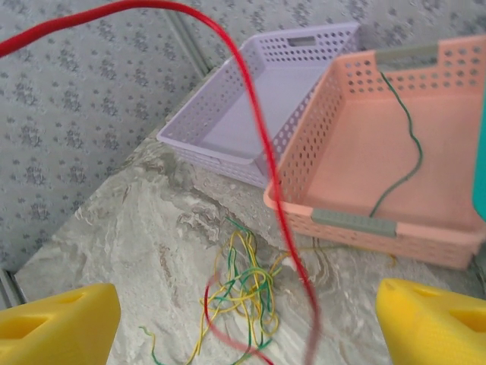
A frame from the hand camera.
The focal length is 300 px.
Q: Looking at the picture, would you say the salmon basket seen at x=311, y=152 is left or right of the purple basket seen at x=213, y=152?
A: right
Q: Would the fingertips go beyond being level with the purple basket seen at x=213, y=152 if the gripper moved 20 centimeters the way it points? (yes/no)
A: No
